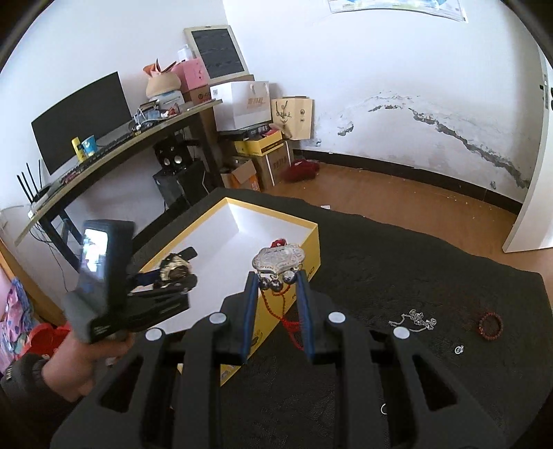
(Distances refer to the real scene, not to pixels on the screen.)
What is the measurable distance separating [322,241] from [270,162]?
115.0 cm

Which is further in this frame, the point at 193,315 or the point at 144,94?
the point at 144,94

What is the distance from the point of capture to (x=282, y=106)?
1464 mm

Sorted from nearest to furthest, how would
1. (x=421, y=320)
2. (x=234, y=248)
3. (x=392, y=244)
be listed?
(x=421, y=320) < (x=392, y=244) < (x=234, y=248)

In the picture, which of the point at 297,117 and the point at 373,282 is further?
the point at 297,117

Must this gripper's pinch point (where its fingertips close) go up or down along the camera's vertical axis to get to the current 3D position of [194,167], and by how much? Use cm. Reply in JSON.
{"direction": "up", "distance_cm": 38.7}

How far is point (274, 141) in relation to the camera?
1.406 metres

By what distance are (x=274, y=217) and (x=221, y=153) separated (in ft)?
4.462

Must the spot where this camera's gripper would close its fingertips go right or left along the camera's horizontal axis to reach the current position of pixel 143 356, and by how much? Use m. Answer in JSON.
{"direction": "left", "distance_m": 0.048}

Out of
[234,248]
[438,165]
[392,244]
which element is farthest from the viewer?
[438,165]

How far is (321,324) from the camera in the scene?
0.255 ft

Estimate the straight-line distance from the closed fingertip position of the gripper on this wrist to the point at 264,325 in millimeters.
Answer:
211

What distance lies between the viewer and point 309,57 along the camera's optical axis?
1182mm

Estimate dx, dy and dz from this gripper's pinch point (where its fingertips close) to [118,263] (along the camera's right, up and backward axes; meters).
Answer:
(-0.145, 0.004, -0.020)

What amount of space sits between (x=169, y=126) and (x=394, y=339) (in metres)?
1.041

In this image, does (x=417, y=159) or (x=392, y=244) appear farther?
(x=417, y=159)

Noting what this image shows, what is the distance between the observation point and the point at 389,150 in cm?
133.0

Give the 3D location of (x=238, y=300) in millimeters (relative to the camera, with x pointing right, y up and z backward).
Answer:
(-19, -35, -97)

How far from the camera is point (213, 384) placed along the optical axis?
0.160 ft

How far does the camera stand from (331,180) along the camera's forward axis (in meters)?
1.535

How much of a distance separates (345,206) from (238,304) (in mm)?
1279

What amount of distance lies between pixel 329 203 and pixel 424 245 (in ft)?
3.127

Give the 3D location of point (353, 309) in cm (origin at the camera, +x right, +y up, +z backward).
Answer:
(13.2, -14.4, -33.2)

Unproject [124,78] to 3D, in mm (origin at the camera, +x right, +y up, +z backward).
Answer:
(-982, 946, -827)

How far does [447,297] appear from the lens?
288 millimetres

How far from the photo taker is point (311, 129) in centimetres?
161.9

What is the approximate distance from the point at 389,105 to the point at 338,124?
17.43 inches
